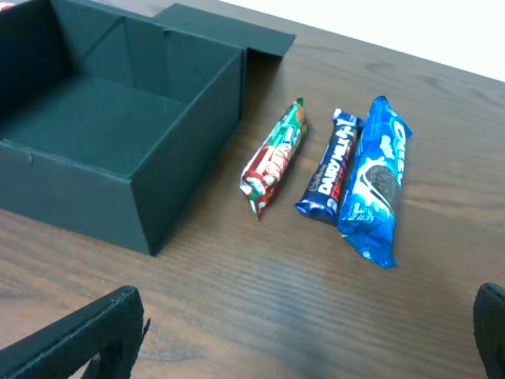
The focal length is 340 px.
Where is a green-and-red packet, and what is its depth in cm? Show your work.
Location: (262, 173)
Endpoints: (260, 147), (288, 162)
Apparent span = √((288 − 260)² + (162 − 147)²) = 32 px
Real span ≈ 2.7 cm
Depth = focal length × real span / apparent span = 340 × 2.7 / 32 = 28.7 cm
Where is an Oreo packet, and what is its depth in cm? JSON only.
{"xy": [370, 204], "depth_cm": 25.4}
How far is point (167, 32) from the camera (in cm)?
31.4
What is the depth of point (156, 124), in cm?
33.1
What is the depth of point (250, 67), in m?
0.44
